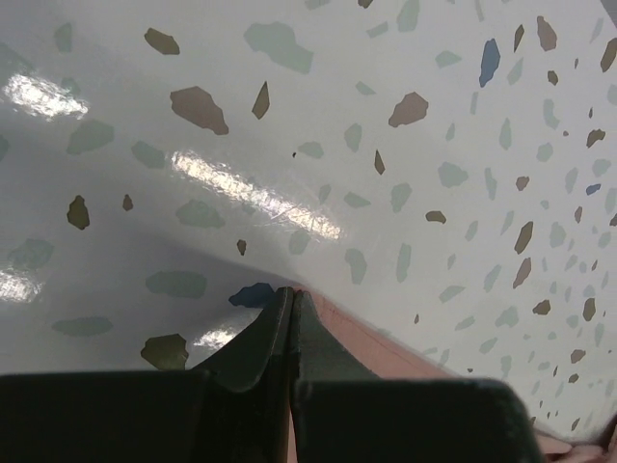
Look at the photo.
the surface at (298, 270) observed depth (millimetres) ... 156
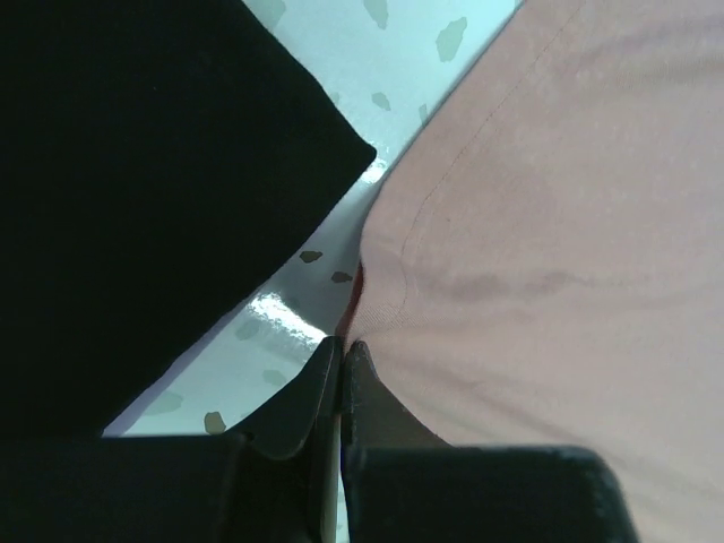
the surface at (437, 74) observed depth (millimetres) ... 168
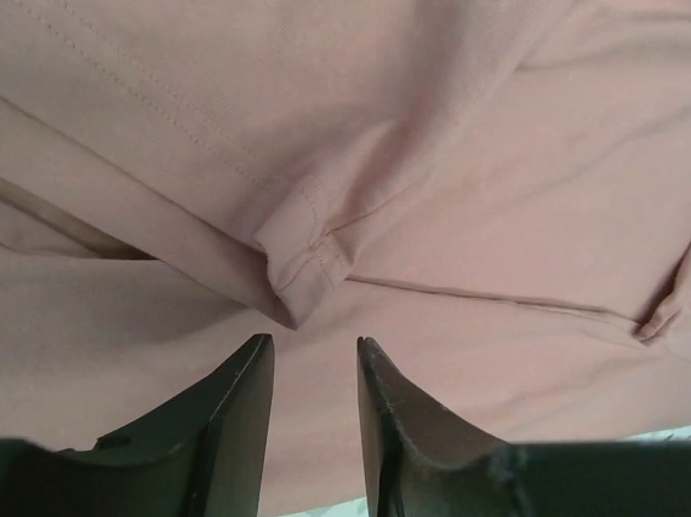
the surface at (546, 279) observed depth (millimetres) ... 247
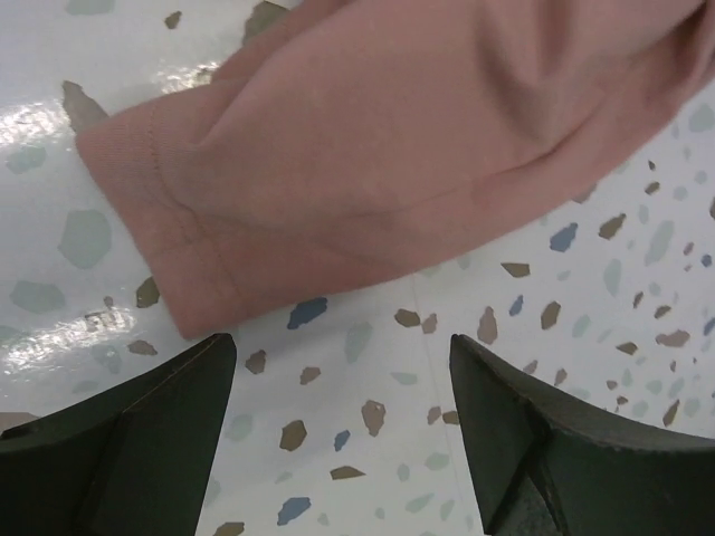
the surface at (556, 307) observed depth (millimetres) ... 232
